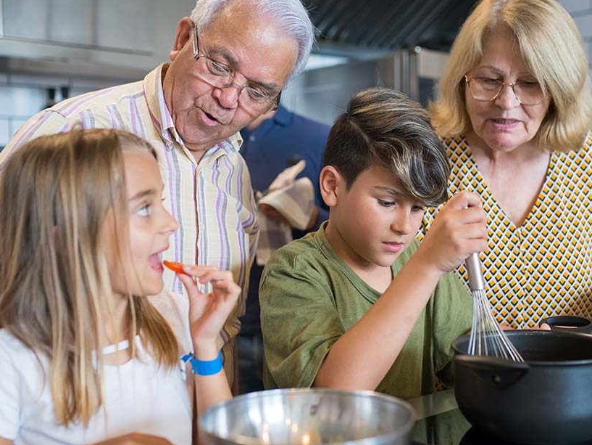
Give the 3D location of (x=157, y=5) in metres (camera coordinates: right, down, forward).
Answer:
(-0.48, -0.75, 2.73)

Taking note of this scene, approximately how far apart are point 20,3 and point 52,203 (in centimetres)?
169

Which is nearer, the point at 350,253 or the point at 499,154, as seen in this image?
the point at 350,253

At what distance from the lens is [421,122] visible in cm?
128

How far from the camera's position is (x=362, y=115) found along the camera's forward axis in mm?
1308

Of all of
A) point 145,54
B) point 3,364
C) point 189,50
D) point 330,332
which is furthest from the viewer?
point 145,54

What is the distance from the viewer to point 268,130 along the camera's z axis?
2373 millimetres

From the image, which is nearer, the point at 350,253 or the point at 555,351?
the point at 555,351

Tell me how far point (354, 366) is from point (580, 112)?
2.77ft

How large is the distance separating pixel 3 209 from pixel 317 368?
1.54ft

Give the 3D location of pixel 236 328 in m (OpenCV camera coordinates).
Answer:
(-0.11, 0.20, 1.44)

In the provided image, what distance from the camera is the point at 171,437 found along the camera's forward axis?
1.04m

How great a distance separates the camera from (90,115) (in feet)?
4.24

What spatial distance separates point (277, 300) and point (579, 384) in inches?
20.6

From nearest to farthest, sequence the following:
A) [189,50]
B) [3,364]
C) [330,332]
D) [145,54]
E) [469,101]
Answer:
[3,364], [330,332], [189,50], [469,101], [145,54]

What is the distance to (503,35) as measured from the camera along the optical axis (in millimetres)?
1529

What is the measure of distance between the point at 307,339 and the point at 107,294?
0.29 meters

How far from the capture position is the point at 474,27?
1556 millimetres

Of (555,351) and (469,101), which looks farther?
(469,101)

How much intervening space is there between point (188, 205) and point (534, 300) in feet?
2.38

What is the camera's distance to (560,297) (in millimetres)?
1583

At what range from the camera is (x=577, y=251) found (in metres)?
1.61

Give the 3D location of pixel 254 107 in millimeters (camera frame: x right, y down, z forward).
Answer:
(-70, -197, 1335)
